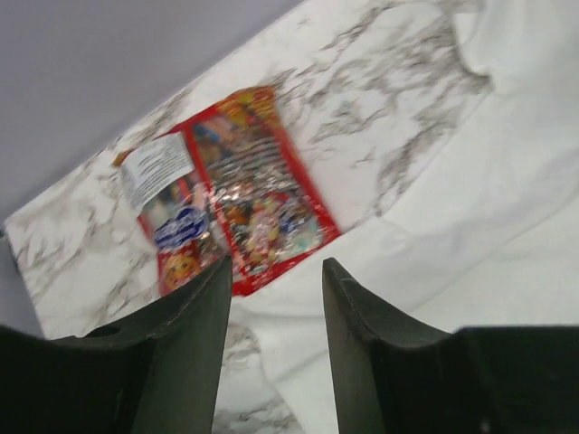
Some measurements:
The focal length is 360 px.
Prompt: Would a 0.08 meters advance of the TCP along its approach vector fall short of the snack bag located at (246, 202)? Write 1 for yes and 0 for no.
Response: 1

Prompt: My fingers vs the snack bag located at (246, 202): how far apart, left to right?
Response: 40 millimeters to the left

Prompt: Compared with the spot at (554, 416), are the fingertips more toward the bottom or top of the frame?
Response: top

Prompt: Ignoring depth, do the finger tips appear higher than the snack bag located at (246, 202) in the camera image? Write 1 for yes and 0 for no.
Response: 0

